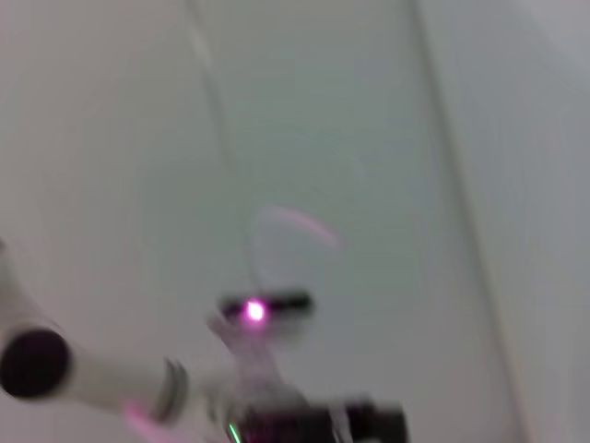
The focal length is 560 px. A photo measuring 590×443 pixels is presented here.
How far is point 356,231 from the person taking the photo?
0.72 meters

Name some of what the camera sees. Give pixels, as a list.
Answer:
- pink light (253, 311)

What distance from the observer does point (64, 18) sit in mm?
668

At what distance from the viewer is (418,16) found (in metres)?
0.78

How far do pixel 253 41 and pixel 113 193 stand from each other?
0.854 ft

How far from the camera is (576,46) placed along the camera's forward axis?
58.3 cm

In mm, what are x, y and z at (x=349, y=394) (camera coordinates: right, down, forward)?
(60, 211, 689)

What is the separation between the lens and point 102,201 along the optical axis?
656mm

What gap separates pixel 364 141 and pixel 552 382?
372 millimetres

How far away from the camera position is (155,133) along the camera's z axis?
2.226 feet

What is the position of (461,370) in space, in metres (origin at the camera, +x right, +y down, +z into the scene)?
(0.209, 0.192, 0.733)

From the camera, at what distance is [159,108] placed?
683 mm

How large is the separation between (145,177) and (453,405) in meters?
0.48

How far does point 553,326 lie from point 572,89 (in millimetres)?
267

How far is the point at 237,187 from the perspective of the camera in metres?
0.69
